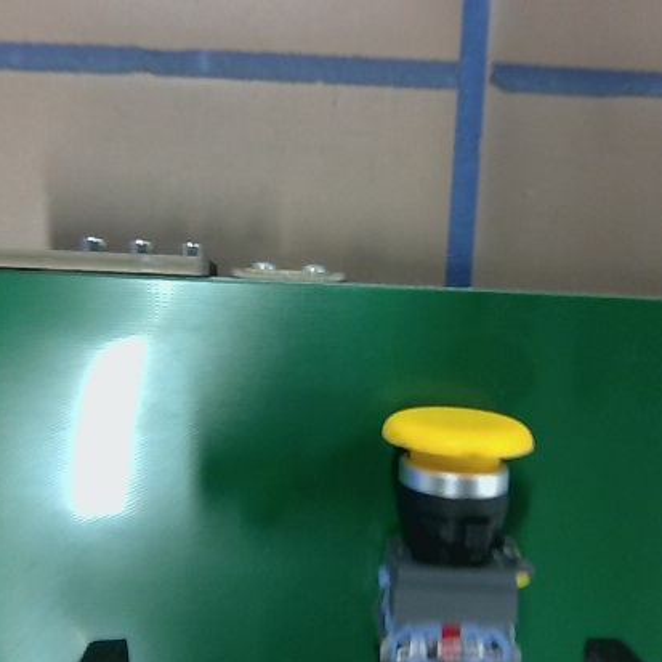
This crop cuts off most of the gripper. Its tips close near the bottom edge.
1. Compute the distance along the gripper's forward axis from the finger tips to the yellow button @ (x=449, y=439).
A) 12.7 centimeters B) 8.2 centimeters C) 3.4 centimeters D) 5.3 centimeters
D
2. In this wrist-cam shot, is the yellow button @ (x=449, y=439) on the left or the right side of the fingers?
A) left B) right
B
